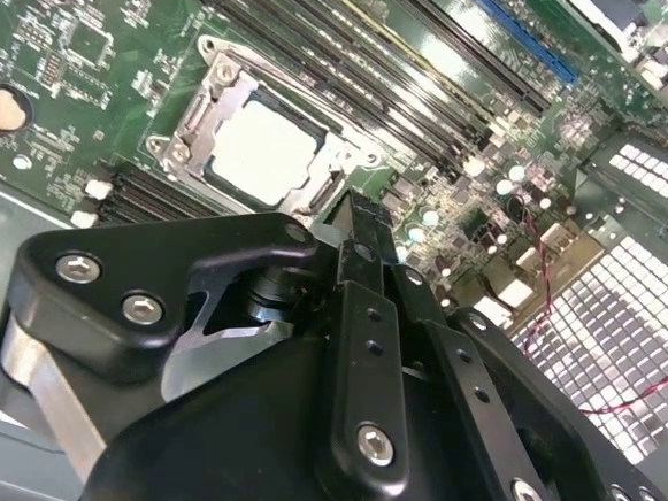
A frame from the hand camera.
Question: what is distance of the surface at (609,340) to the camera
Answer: Its depth is about 20.5cm.

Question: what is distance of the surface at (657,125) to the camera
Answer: Its depth is about 18.4cm.

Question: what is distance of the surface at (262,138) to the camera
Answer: Its depth is about 22.2cm.

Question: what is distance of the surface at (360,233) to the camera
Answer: Its depth is about 13.9cm.

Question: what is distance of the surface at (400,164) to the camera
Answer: Its depth is about 24.1cm.

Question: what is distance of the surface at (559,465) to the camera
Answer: Its depth is about 9.2cm.

